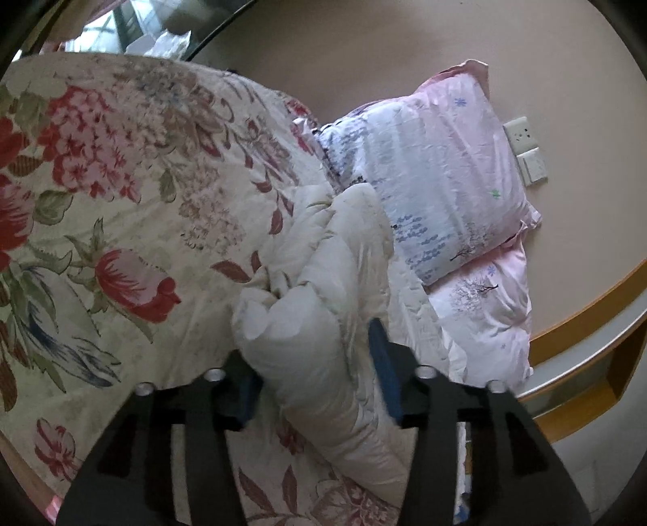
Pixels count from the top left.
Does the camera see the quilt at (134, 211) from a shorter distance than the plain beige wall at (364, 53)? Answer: yep
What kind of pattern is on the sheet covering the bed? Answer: It has a floral pattern with red and pink flowers and leaves on a cream background.
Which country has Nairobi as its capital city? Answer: Nairobi is the capital of Kenya.
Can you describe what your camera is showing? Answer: A bed with a flowered sheet, a bunched-up white quilt and two stacked pale pillows beside a beige wall, with two black gripper fingers in the foreground.
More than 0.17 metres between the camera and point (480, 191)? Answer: yep
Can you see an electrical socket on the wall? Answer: Yes, there is a white socket on the wall near the pillows.
